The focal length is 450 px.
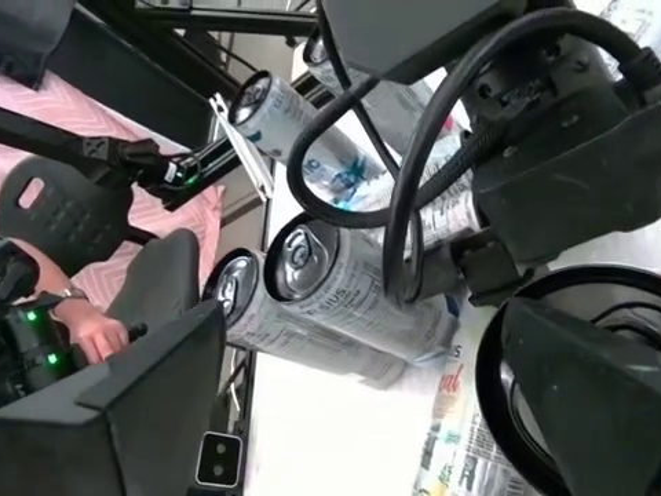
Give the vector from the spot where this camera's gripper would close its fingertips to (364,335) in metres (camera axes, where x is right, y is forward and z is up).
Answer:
(0.010, 0.143, -0.031)

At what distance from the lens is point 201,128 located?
2.45m

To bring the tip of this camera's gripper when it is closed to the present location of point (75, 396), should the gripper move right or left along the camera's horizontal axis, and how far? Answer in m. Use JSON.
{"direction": "left", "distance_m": 0.044}

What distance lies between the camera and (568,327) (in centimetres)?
8.5

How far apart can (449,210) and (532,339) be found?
21.8 cm

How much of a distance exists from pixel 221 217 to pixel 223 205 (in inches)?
3.38

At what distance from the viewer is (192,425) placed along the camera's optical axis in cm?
8.5

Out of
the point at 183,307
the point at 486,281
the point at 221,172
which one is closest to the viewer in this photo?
the point at 486,281

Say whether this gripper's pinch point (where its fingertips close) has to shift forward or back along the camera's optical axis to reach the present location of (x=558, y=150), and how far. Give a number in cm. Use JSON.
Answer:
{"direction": "forward", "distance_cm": 3.0}

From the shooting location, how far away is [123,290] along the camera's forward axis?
1259 mm

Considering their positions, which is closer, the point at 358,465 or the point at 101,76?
the point at 358,465

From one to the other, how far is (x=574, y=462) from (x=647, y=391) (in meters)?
0.03

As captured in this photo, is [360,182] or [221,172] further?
[221,172]

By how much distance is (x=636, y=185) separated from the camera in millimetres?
134

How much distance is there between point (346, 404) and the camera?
37.2cm

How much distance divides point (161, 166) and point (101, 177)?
0.09 m

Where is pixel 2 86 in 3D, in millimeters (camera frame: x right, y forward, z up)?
(-1272, 1683, 627)

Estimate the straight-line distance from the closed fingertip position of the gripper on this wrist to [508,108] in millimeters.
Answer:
100

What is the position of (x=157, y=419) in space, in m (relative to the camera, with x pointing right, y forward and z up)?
(-0.028, 0.071, -0.028)

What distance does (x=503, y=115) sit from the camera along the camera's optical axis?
15.9 centimetres

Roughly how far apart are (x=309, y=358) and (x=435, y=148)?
18.2 centimetres

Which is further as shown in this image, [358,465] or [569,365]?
[358,465]

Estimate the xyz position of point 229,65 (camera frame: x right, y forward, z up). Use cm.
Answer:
(-13.3, 57.9, 23.9)

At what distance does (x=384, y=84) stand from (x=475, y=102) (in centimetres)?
16.2

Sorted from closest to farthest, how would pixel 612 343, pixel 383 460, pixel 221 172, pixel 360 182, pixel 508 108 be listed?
pixel 612 343, pixel 508 108, pixel 383 460, pixel 360 182, pixel 221 172

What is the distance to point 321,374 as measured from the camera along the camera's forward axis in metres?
0.41

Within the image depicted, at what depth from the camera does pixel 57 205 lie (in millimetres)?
1053
